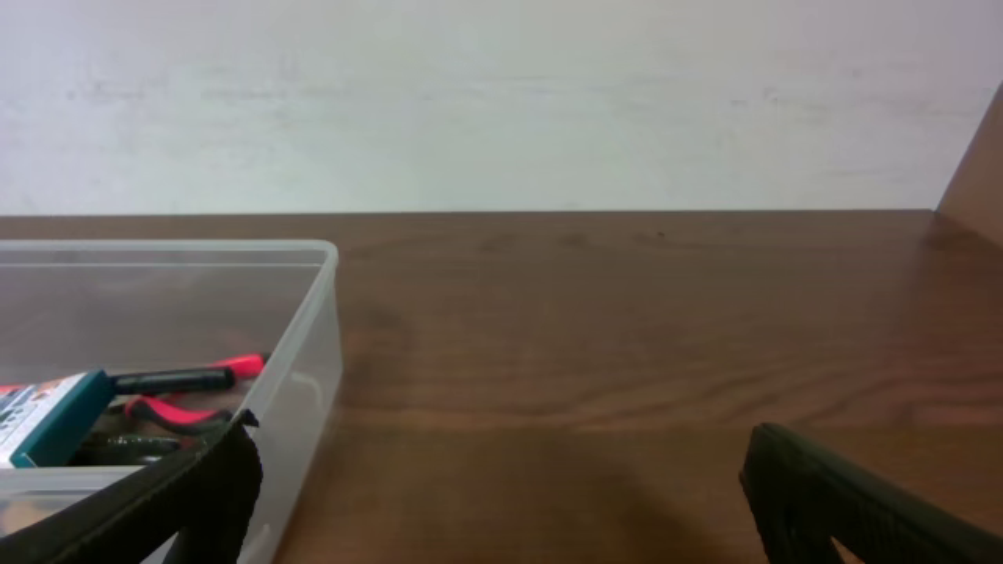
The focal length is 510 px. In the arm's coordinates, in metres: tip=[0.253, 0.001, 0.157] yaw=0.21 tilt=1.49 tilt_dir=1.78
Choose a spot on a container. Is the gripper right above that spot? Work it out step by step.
Container: pixel (119, 306)
Where the gripper would land: below the image
Error right in the image ≈ -0.256 m
Error up in the image ≈ 0.219 m
Image right, in the arm's axes = (cos(yaw), sin(yaw)) = (cos(0.21), sin(0.21)) = (0.978, 0.208)
Image up, in the arm's axes = (-sin(yaw), cos(yaw)) = (-0.208, 0.978)
Move = error right × image right + error up × image up = -0.256 × (0.978, 0.208) + 0.219 × (-0.208, 0.978) = (-0.296, 0.161) m
Goal = tip + move = (0.253, 0.001) + (-0.296, 0.161) = (-0.043, 0.162) m
Distance to move = √((-0.296)² + 0.161²) = 0.337 m
Lined up (within 0.02 m)? 0.337 ≥ 0.02, so no
